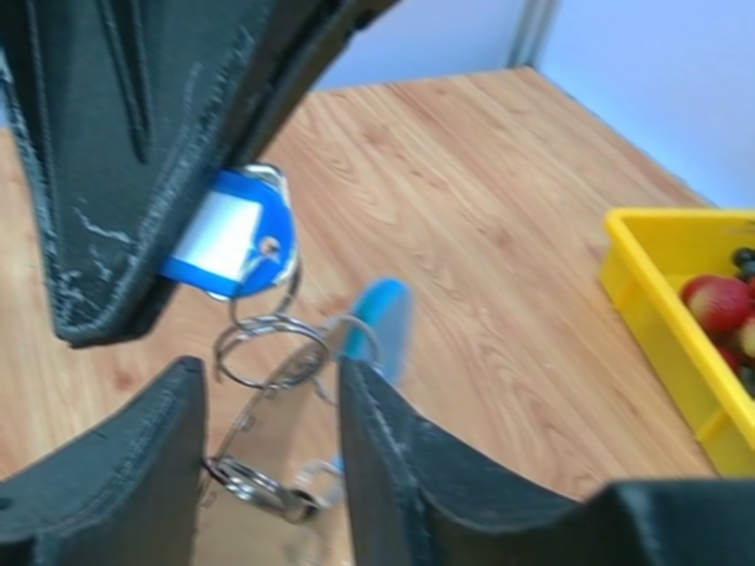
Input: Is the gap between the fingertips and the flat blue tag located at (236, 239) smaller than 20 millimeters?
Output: no
